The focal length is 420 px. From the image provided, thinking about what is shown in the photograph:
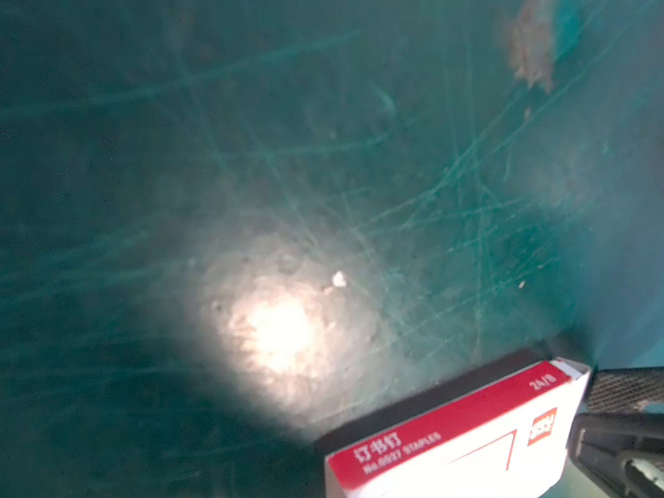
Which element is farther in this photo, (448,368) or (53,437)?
(448,368)

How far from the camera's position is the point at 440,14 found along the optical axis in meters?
0.066

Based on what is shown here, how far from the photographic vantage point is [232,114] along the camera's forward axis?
2.27 inches

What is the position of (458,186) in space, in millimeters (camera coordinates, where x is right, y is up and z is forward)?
(24, 10, 77)

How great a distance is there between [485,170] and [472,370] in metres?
0.044

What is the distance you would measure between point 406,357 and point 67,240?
6.0cm

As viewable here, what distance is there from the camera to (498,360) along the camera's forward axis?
0.099m

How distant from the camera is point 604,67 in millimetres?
85

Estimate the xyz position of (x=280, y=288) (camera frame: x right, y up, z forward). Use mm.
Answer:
(-8, -6, 67)

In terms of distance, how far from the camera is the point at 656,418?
10.2cm

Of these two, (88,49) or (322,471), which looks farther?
(322,471)

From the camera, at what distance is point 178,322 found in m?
0.062

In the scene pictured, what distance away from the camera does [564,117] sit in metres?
0.084

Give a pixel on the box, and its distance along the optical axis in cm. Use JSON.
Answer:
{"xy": [455, 460], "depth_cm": 8.8}

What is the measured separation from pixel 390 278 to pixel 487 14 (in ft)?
0.141

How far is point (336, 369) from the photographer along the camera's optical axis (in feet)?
0.253

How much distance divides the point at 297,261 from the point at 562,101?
0.061m
